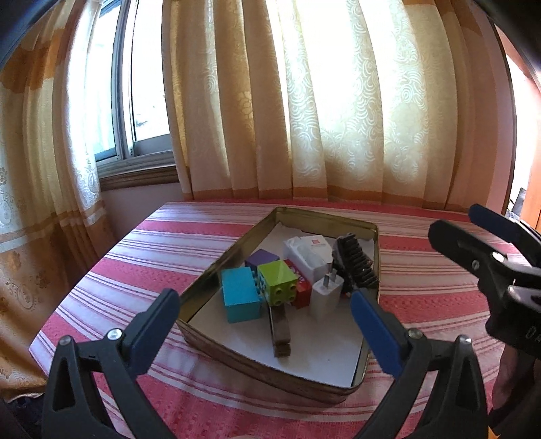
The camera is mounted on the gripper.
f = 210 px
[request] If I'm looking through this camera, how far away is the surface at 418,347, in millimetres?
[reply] 52 millimetres
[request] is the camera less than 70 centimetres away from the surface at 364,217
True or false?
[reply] true
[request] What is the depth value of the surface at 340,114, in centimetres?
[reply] 43.4 centimetres
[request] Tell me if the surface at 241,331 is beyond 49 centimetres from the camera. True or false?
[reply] false
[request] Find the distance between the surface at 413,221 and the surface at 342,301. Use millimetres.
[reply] 360 millimetres
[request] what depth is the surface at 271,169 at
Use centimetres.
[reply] 51.2 centimetres
